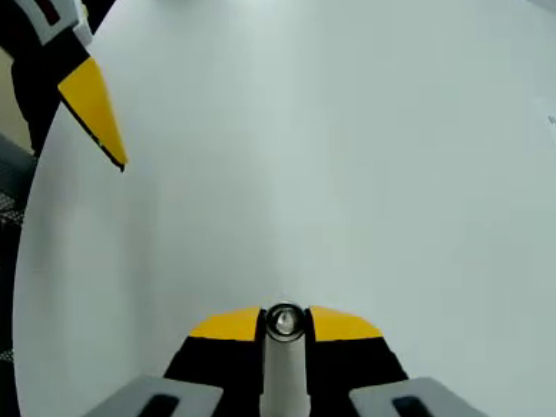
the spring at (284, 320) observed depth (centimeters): 11.6
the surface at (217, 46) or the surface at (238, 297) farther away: surface at (217, 46)
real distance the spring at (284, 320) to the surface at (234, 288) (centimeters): 7.1
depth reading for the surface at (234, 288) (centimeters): 18.1
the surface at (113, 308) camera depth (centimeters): 16.8
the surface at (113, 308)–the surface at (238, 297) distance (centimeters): 8.3
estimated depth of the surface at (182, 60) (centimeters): 25.3
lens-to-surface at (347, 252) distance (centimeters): 19.4
